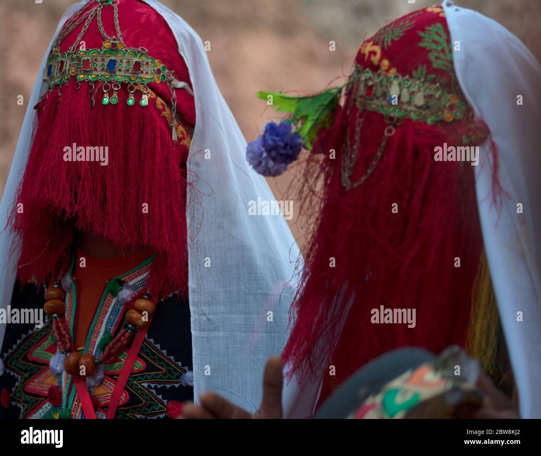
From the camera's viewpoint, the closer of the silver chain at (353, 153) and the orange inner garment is the silver chain.
